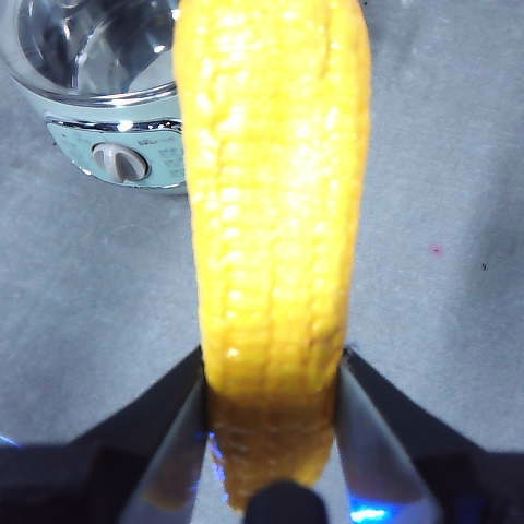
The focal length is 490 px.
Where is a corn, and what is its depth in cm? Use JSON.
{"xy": [274, 185], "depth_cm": 9.1}
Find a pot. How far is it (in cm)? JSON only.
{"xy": [97, 135], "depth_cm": 34.6}
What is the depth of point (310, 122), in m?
0.089
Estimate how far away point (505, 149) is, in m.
0.418
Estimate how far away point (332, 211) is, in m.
0.094
